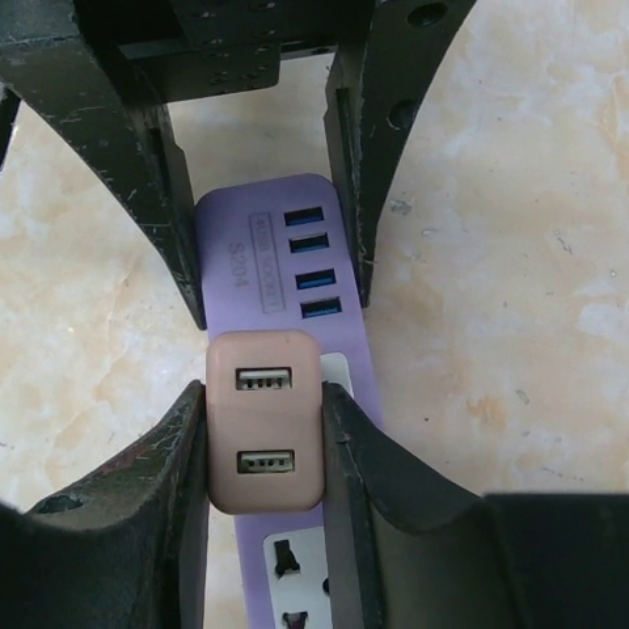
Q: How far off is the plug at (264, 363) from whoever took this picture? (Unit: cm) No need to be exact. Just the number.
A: 12
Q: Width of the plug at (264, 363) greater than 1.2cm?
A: yes
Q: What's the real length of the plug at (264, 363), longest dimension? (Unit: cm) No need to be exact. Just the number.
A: 4
